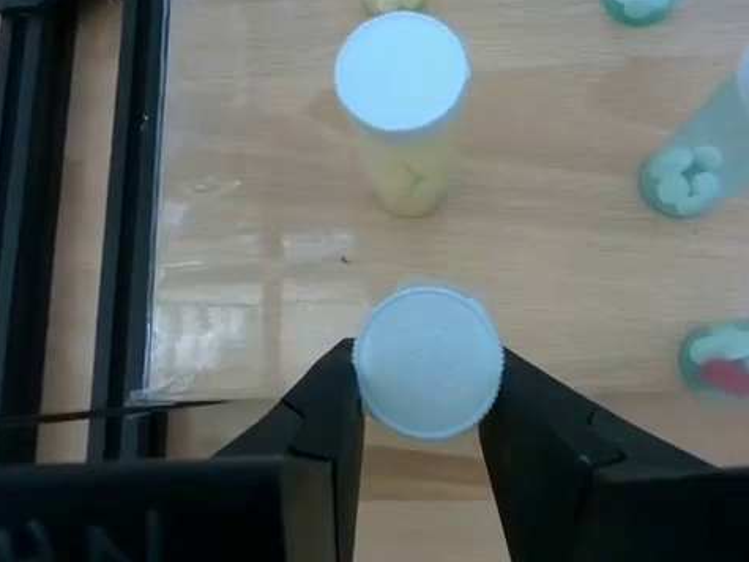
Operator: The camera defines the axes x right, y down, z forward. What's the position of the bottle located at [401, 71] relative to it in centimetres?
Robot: (0.5, -4.2, 10.1)
